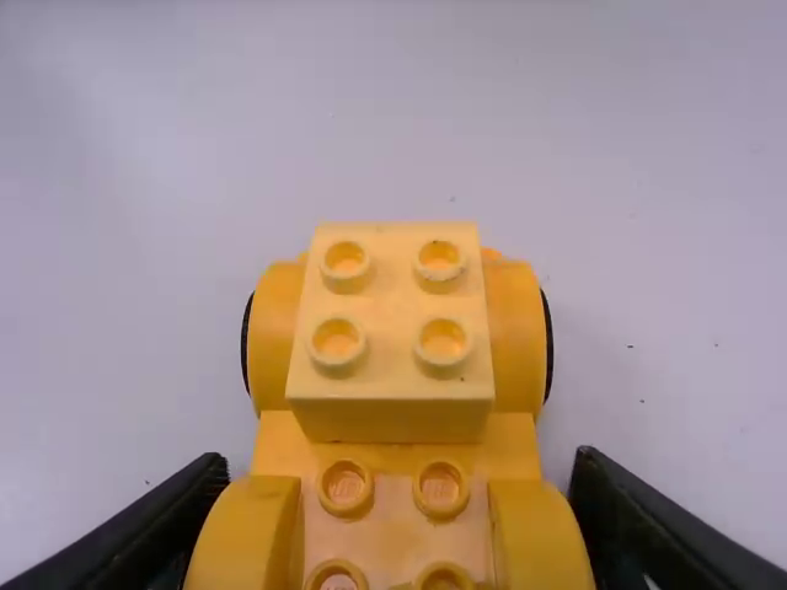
Q: Determine the physical width of the pale yellow block at (386,398). Give it in inches. Tell me briefly.
A: Best guess: 1.2 inches.
Q: Tell me how far into the scene the pale yellow block at (386,398) sits, measured from the camera. Give it in inches. Tell me briefly.
A: 2.8 inches.
